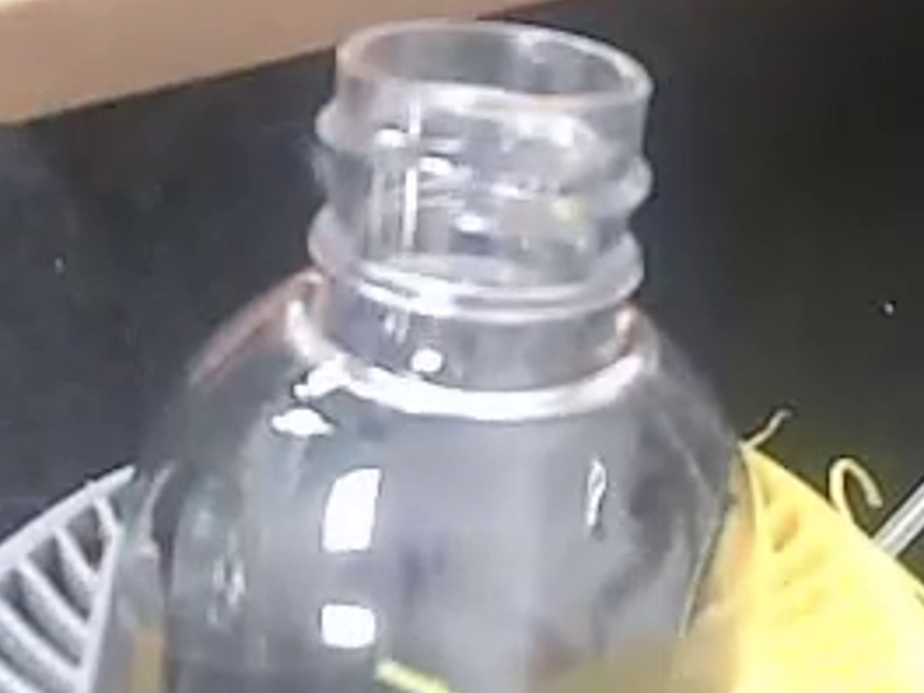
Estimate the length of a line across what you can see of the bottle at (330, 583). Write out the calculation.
Actual span: about 4.0 cm
Endpoints: (116, 574), (707, 600)
Apparent span = sqrt((707 - 116)^2 + (600 - 574)^2) = 592 px
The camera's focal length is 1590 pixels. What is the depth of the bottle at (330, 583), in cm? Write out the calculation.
Depth = focal length * actual span / apparent span = 1590 * 4.0 / 592 = 10.7 cm
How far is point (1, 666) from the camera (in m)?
0.10
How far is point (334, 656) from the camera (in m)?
0.10
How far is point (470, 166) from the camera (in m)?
0.10
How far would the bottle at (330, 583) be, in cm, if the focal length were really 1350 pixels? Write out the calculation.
Depth = focal length * actual span / apparent span = 1350 * 4.0 / 592 = 9.1 cm
